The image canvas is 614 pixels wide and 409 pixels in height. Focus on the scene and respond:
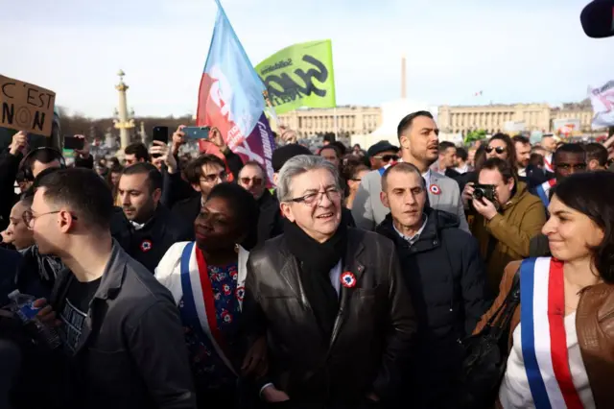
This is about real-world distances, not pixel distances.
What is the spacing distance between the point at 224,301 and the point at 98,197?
2.91 ft

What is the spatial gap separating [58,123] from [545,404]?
19.3 feet

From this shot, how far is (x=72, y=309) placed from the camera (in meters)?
2.10

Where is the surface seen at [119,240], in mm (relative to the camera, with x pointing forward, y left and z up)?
(3389, 1207, -232)

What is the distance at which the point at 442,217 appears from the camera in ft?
10.5

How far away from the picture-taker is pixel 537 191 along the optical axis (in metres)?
5.15

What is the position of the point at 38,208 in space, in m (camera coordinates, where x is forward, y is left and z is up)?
(2.05, 1.05, -0.02)

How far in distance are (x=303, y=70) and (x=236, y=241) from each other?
5072mm

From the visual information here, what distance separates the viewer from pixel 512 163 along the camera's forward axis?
540 cm

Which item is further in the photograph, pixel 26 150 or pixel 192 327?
pixel 26 150

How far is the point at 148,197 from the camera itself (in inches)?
143

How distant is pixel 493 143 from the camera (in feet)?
19.4

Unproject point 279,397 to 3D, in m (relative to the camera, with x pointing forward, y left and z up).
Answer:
(2.47, 0.13, -0.91)

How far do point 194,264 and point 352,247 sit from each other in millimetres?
801

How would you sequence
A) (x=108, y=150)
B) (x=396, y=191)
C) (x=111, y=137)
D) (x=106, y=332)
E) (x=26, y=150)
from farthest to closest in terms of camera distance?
(x=111, y=137) > (x=108, y=150) > (x=26, y=150) > (x=396, y=191) > (x=106, y=332)

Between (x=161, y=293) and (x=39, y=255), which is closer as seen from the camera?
(x=161, y=293)

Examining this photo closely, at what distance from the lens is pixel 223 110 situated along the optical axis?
637 cm

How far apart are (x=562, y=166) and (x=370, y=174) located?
7.57 ft

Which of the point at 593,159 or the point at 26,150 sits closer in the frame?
the point at 26,150

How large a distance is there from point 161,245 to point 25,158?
77.3 inches

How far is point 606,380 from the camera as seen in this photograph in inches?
75.2

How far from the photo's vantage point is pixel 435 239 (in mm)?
3004

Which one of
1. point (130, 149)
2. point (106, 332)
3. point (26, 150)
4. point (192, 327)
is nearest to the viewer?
point (106, 332)
